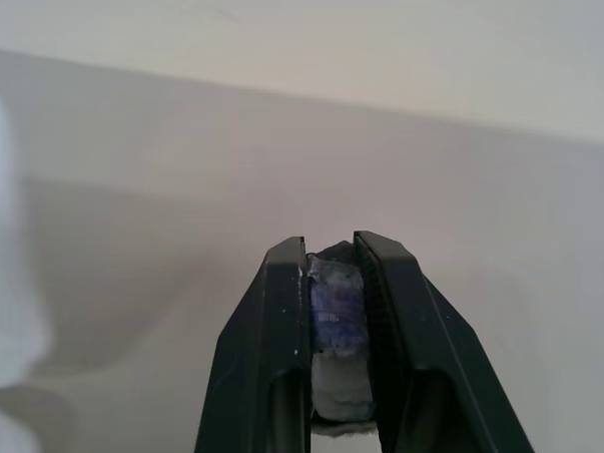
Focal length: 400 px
If I'm looking through this camera, how far away is the spot at pixel <351, 267>? Round it. Answer: Approximately 8 cm.
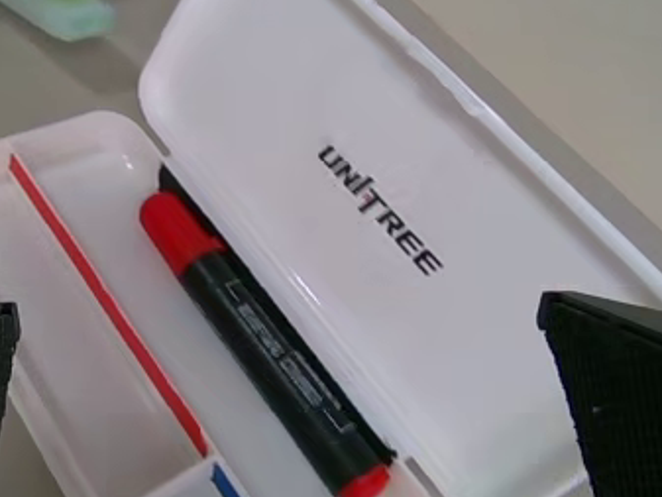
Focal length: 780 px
If I'm looking through this camera, how far away is the spot at pixel <439, 480>? Round it. Answer: Approximately 26 cm.
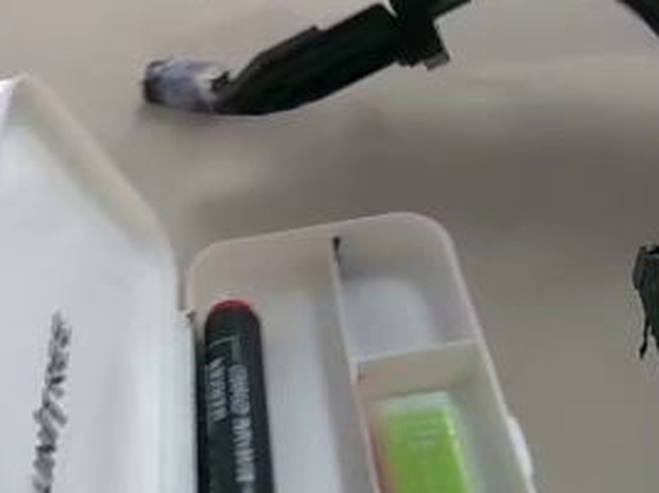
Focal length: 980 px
If I'm looking through this camera, how far away is the spot at pixel <223, 144>? Round it. Answer: Approximately 40 cm.
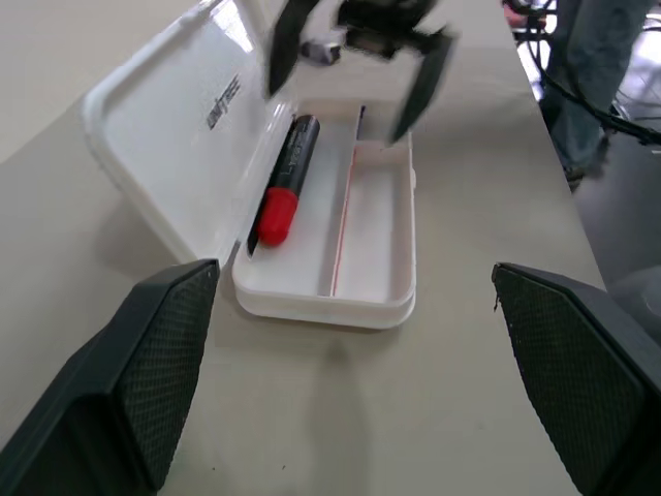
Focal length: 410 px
If I'm looking through this camera, how far away is the spot at pixel <342, 306>? Round it. Answer: Approximately 18 cm.
